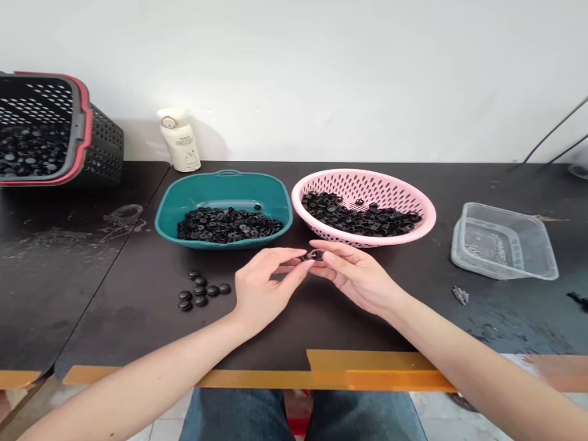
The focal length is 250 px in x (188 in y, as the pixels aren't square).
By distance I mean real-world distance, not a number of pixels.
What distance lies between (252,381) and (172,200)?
13.98 inches

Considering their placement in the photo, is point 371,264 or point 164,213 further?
point 164,213

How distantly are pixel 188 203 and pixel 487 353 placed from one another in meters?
0.487

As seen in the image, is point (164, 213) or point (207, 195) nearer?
point (164, 213)

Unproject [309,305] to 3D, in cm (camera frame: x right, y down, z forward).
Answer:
(1.9, 17.0, 39.0)

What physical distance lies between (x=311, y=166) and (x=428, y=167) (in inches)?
13.79

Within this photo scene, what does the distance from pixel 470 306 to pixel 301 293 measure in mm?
245

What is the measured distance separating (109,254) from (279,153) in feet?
1.649

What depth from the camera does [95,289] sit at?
341mm

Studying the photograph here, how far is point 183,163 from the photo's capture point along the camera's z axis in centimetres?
55.9

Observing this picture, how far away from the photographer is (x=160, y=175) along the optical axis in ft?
1.880

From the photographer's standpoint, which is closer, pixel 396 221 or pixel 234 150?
pixel 396 221

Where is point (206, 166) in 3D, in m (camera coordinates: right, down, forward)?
(-0.237, -0.193, 0.631)

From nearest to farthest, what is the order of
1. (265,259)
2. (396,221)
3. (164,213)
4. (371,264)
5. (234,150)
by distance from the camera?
(265,259)
(371,264)
(164,213)
(396,221)
(234,150)

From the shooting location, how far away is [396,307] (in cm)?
31.1

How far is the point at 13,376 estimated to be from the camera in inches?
10.07

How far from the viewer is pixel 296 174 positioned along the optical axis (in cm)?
67.1

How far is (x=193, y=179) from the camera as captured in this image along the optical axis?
0.452 meters

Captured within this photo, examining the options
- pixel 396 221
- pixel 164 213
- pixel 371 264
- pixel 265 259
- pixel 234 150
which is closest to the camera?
pixel 265 259

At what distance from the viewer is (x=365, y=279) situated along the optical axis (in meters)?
0.309

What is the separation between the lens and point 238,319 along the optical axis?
29.0cm

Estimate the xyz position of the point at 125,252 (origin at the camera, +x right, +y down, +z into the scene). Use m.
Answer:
(-0.292, 0.073, 0.396)

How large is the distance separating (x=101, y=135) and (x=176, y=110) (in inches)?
6.23
